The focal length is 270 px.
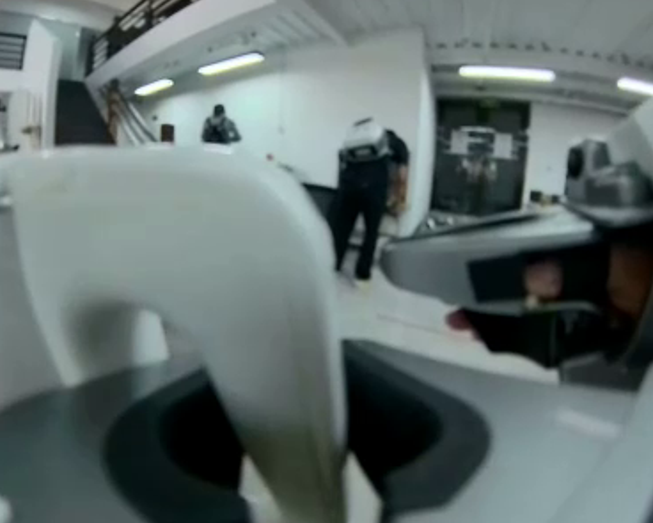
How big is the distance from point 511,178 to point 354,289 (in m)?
4.36

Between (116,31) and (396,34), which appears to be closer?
(396,34)

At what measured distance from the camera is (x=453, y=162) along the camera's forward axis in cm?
491.5

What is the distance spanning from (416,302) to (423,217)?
7.896 ft

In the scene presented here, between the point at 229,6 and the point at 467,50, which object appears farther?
the point at 467,50

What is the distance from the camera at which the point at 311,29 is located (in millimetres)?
2522

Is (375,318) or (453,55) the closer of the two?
(375,318)

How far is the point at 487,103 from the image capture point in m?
4.29

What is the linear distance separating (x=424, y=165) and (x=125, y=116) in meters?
4.68

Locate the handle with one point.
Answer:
(254,344)

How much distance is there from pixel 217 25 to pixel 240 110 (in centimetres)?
151.8

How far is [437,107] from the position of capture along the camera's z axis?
4.67 meters

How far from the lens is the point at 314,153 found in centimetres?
325.6

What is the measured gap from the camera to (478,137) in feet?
15.03

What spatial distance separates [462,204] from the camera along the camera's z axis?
511.0cm

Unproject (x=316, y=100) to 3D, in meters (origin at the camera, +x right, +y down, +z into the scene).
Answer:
(-0.084, -2.051, 3.026)

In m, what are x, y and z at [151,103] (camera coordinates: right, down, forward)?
(-3.583, -3.182, 4.175)

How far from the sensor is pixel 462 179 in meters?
4.96
